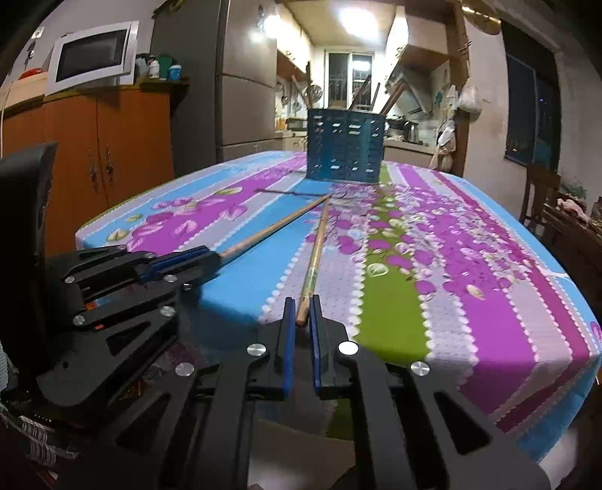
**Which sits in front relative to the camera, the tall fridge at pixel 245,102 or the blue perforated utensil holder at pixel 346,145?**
The blue perforated utensil holder, it seems.

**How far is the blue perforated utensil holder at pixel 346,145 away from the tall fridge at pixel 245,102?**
~90 centimetres

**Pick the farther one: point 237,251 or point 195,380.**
That would be point 237,251.

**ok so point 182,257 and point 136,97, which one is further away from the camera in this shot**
Point 136,97, I'd say.

